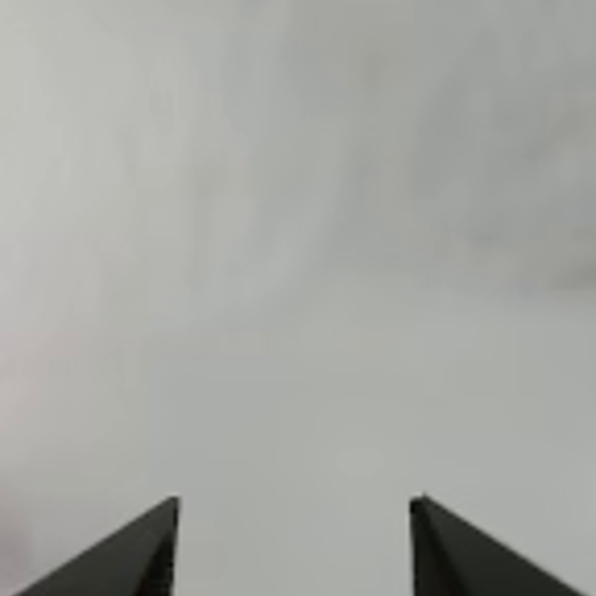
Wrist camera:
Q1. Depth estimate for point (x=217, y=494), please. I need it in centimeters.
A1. 34.2

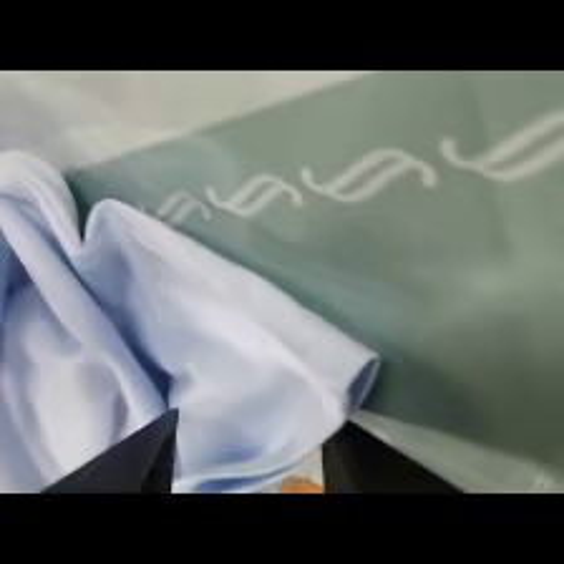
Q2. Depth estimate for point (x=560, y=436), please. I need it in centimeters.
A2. 12.9

